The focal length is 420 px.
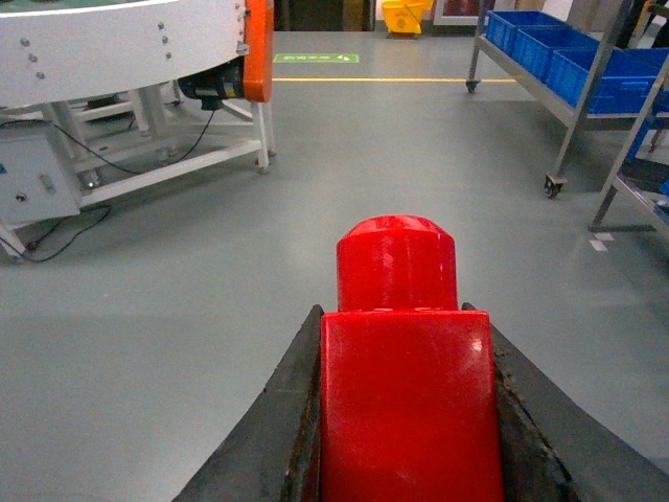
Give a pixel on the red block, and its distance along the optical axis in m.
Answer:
(407, 365), 0.074 m

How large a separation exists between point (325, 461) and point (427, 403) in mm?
21

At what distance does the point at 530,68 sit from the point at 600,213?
969mm

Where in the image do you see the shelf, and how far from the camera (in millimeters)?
(554, 101), 1935 millimeters

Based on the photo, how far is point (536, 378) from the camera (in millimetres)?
76

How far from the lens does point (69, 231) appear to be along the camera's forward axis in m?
1.803

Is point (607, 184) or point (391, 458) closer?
point (391, 458)

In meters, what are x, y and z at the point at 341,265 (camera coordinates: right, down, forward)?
(0.000, 0.001, 0.089)

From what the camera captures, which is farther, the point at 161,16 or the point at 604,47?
the point at 604,47

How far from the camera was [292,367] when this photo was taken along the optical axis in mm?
79

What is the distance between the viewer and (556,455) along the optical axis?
64 mm

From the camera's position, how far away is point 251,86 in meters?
1.735

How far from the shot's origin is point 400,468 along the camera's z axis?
7.2cm

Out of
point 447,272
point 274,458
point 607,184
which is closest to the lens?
point 274,458

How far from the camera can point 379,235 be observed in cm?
8.3

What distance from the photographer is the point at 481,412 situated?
7.5cm

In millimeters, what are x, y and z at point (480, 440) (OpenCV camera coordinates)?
(25, 32, 75)
